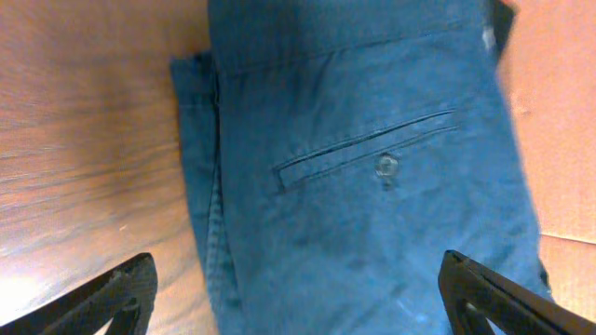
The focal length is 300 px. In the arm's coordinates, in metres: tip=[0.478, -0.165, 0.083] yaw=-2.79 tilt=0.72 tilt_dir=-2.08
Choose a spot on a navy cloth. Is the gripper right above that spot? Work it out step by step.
Navy cloth: at (352, 167)
Spot straight below the gripper: (209, 231)
Offset right in the picture ≈ 0.086 m
Offset up in the picture ≈ 0.036 m
Picture right, in the arm's axes = (cos(yaw), sin(yaw)) = (cos(-2.79), sin(-2.79)) = (-0.939, -0.344)
Picture up, in the arm's axes = (-sin(yaw), cos(yaw)) = (0.344, -0.939)
Move = offset right × picture right + offset up × picture up = 0.086 × (-0.939, -0.344) + 0.036 × (0.344, -0.939) = (-0.068, -0.063) m
Target = tip + move = (0.478, -0.165) + (-0.068, -0.063) = (0.410, -0.228) m
Distance to move = √((-0.068)² + (-0.063)²) = 0.093 m
Lined up (within 0.02 m)? 0.093 ≥ 0.02, so no
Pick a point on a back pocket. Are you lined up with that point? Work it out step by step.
Back pocket: at (396, 140)
Spot straight below the gripper: (209, 231)
Offset right in the picture ≈ 0.120 m
Offset up in the picture ≈ 0.055 m
Picture right, in the arm's axes = (cos(yaw), sin(yaw)) = (cos(-2.79), sin(-2.79)) = (-0.939, -0.344)
Picture up, in the arm's axes = (-sin(yaw), cos(yaw)) = (0.344, -0.939)
Move = offset right × picture right + offset up × picture up = 0.120 × (-0.939, -0.344) + 0.055 × (0.344, -0.939) = (-0.094, -0.093) m
Target = tip + move = (0.478, -0.165) + (-0.094, -0.093) = (0.384, -0.258) m
Distance to move = √((-0.094)² + (-0.093)²) = 0.132 m
Lined up (within 0.02 m)? 0.132 ≥ 0.02, so no
